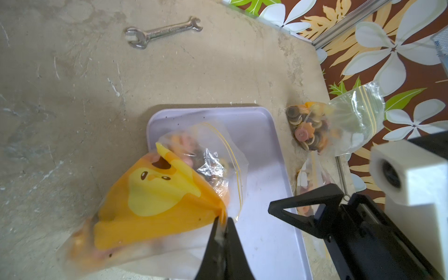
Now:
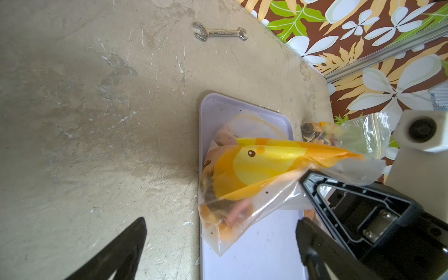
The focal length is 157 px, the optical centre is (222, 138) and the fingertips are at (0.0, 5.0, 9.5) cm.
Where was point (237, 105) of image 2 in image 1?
[197, 113]
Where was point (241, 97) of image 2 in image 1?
[203, 101]
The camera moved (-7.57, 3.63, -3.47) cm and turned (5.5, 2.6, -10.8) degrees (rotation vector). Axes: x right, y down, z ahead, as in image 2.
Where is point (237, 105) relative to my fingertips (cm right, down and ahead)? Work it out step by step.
In image 1: (197, 113)
Lens distortion: small
Without the rotation = (197, 113) rotated by (-5.5, -2.6, 10.8) degrees = (194, 123)
Parallax in x = 194 - 237 = -43 px
Pixels from centre = 194 - 222 = -28 px
Depth = (focal length × move right - pixels from centre × move ahead) / parallax = (157 × (-7.57) - (-28) × (-3.47)) / (-43) = (-1188.49 - 97.16) / (-43) = -1285.65 / (-43) = 29.9 cm
Right of the camera ≈ 2.7 cm
Down from the camera ≈ -5.9 cm
From the fingertips = (right, down, depth) - fingertips = (2.7, -5.9, 29.9) - (0.0, 5.0, 9.5) = (2.7, -10.9, 20.4) cm
Would the fingertips close on that exact spot? no
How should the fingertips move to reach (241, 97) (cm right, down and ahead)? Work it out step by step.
In image 1: (203, 101)
Lens distortion: small
Without the rotation = (203, 101) rotated by (-5.5, -2.6, 10.8) degrees = (202, 113)
Parallax in x = 202 - 241 = -39 px
Pixels from centre = 202 - 222 = -20 px
Depth = (focal length × move right - pixels from centre × move ahead) / parallax = (157 × (-7.57) - (-20) × (-3.47)) / (-39) = (-1188.49 - 69.4) / (-39) = -1257.89 / (-39) = 32.3 cm
Right of the camera ≈ 3.7 cm
Down from the camera ≈ -7.8 cm
From the fingertips = (right, down, depth) - fingertips = (3.7, -7.8, 32.3) - (0.0, 5.0, 9.5) = (3.7, -12.8, 22.8) cm
Would the fingertips close on that exact spot? no
